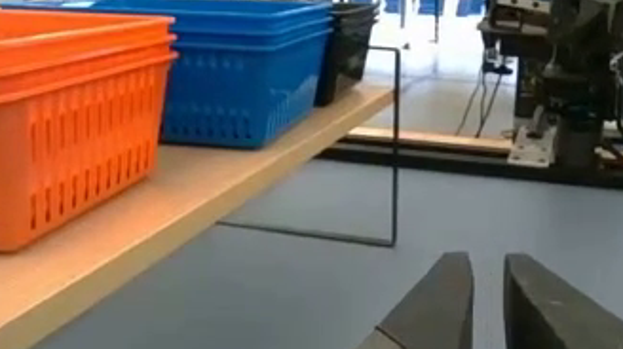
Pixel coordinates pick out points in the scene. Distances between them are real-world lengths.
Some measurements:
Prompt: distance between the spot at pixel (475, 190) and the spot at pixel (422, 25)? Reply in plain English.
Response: The spot at pixel (475, 190) and the spot at pixel (422, 25) sit about 4.273 m from each other.

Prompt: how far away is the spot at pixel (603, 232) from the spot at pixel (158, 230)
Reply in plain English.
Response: Measured point to point, the spot at pixel (158, 230) and the spot at pixel (603, 232) are 0.477 m apart.

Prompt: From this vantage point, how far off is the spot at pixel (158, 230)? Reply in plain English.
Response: Along the camera's viewing axis, the spot at pixel (158, 230) is 0.250 m out.

